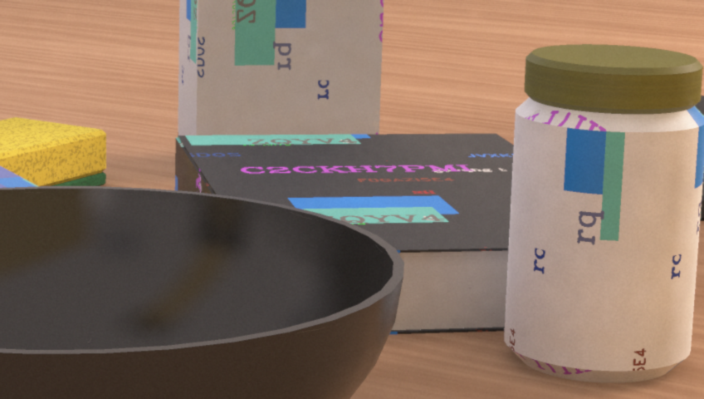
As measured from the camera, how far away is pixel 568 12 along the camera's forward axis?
5.495 ft

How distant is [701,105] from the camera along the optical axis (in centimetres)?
113.1

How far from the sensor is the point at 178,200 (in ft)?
2.02

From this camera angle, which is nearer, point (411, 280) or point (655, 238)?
point (655, 238)

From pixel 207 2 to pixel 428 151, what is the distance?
0.14 meters

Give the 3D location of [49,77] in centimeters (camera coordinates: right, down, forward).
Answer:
(-19.2, -7.7, 123.1)

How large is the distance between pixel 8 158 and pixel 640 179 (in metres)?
0.34

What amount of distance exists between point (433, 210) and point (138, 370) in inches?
12.16

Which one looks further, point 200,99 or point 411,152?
point 200,99

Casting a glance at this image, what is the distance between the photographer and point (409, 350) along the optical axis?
669 millimetres

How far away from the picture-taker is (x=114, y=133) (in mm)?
1050

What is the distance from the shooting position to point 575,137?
0.62 meters

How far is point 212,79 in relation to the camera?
92.6 centimetres

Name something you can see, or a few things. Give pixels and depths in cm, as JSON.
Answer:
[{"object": "jar", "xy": [605, 212], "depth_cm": 62.2}]

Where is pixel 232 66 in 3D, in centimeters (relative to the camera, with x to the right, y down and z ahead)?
(-5.7, -6.4, 92.7)

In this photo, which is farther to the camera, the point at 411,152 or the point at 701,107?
the point at 701,107

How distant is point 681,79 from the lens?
62.2cm

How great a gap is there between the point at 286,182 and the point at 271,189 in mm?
16
